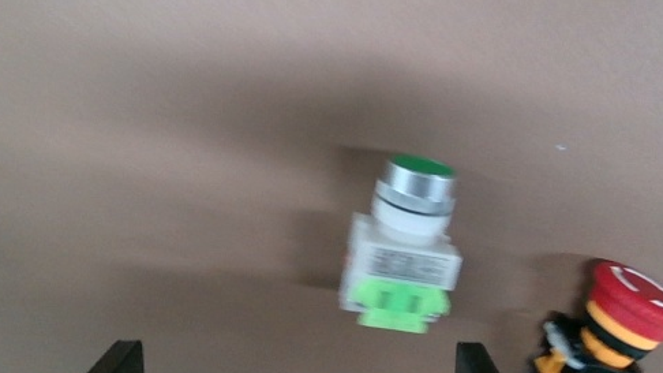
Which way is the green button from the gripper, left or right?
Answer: Right
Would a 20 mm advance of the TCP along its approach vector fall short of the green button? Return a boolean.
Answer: True
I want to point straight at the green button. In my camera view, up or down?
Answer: Up
